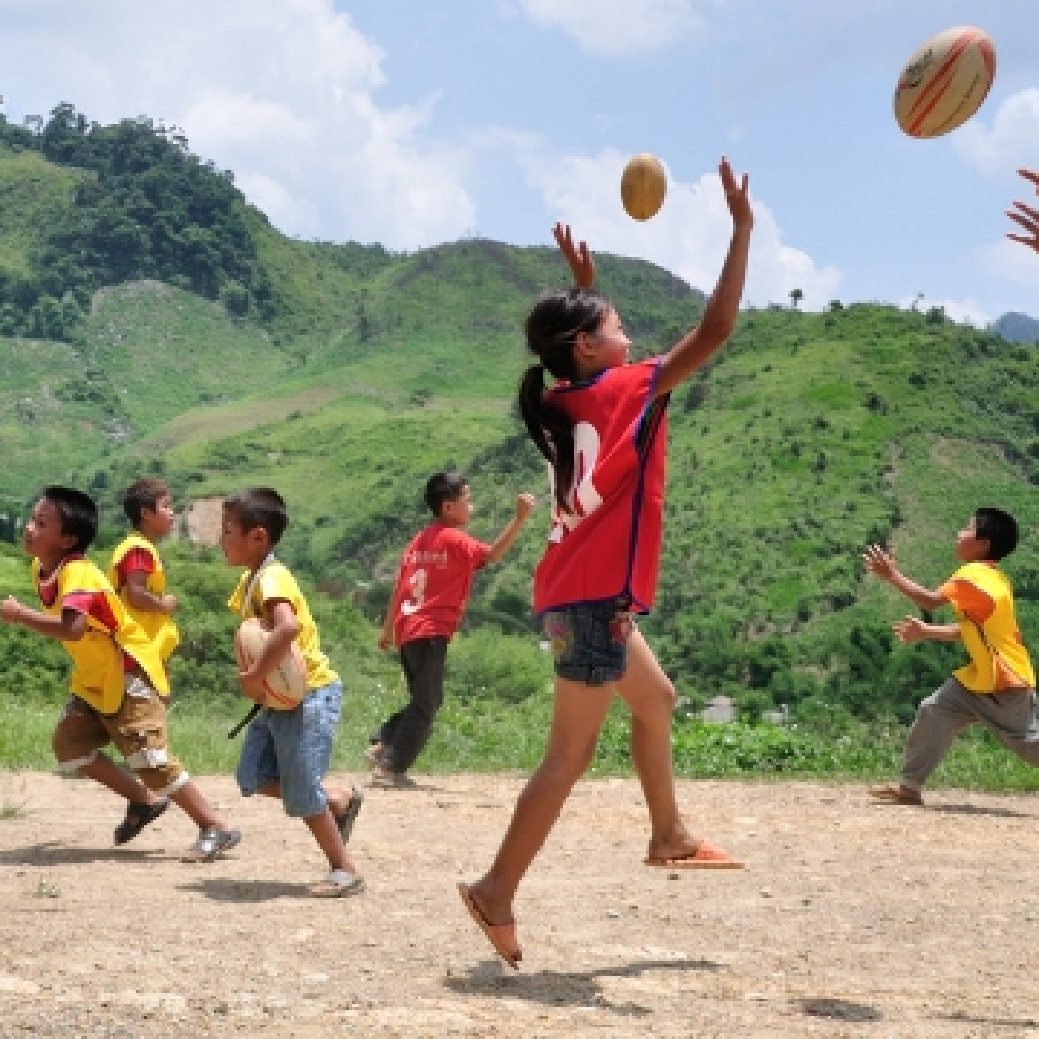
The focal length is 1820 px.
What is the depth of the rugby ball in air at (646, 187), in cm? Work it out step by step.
Endpoints: (643, 152), (643, 222)
True size: about 25.9 cm
Apparent size = 222 - 152 = 70 px
Depth = focal length * true size / apparent size = 1820 * 25.9 / 70 = 673.4 cm
